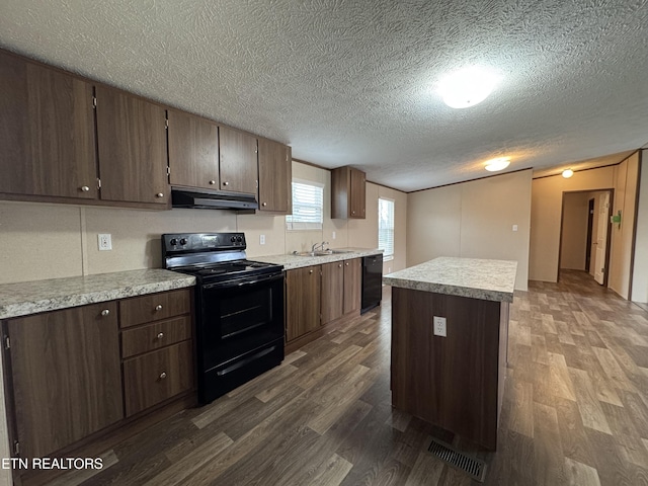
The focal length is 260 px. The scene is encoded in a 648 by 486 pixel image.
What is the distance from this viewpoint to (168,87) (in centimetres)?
174

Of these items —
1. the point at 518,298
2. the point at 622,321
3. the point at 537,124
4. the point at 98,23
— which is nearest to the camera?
the point at 98,23

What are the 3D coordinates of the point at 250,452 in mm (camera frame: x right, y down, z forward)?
(-432, 1230, 1514)

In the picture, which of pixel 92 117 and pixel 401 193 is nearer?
pixel 92 117

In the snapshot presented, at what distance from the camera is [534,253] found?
616cm

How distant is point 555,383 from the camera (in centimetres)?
214

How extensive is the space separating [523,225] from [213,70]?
614 cm

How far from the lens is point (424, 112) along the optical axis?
7.61ft

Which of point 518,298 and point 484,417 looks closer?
point 484,417

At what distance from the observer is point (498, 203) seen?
5625 mm

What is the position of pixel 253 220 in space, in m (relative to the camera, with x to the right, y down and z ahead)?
(-0.81, -0.26, 2.97)

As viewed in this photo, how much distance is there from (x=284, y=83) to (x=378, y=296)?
10.8ft

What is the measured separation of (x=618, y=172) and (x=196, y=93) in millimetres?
7633

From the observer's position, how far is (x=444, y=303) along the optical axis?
5.23 feet

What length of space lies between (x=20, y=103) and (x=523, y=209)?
6.96 m

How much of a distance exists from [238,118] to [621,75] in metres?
2.92

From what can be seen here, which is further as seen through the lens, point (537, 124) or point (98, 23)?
point (537, 124)

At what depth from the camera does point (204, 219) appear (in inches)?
99.3

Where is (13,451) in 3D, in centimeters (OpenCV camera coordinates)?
(-146, 98, 121)

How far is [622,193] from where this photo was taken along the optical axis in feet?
16.2

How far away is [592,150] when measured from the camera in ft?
13.4

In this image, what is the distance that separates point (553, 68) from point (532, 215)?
569cm

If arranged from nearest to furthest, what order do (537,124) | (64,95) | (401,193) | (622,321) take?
(64,95) → (537,124) → (622,321) → (401,193)
